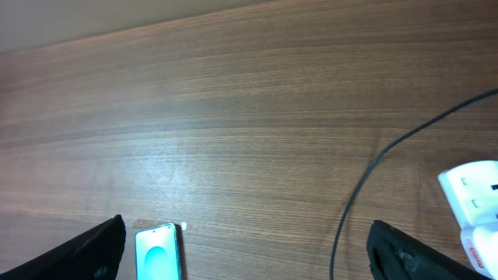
how far forward along the approach axis is the socket near (475,204) relative to the finger tips
(A) 3.4 inches (B) 5.0 inches
(B) 5.0 inches
How far must the arm move sideways so the gripper is aligned with the socket near (475,204)?
(A) 8.8 inches left (B) 8.8 inches right
(B) 8.8 inches right
